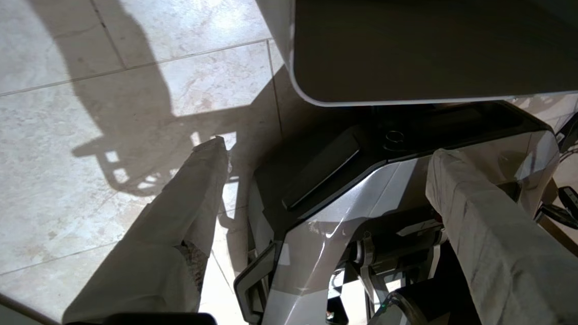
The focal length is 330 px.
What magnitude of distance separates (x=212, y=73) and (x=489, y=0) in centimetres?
41.1

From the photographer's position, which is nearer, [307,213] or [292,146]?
[307,213]

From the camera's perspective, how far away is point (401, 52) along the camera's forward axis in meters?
0.312

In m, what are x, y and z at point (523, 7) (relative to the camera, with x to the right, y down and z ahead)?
(0.294, -0.194, 0.407)

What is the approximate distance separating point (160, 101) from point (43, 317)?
0.655 meters

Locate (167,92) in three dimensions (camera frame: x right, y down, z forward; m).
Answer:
(-0.190, -0.109, 0.527)

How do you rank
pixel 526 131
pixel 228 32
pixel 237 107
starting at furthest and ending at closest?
1. pixel 237 107
2. pixel 228 32
3. pixel 526 131

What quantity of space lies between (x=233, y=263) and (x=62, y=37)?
60.4 cm

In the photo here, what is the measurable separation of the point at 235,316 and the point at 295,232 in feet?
2.313

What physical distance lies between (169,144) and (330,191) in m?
0.330

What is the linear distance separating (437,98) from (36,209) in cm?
67.8

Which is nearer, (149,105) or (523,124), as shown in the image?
(523,124)

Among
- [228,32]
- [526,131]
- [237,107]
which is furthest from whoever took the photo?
[237,107]

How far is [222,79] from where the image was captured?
21.05 inches

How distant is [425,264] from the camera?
62.5cm

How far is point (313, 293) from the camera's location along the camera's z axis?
1.641 feet

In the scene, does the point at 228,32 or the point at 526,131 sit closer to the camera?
the point at 526,131

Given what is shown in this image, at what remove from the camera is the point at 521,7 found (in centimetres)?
41.5

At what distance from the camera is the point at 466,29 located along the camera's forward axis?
14.32 inches

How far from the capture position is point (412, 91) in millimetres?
260

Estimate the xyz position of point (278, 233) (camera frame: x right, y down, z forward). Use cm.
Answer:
(-1.4, 9.3, 43.4)

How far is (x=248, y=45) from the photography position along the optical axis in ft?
1.679

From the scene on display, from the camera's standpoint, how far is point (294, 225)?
0.416m
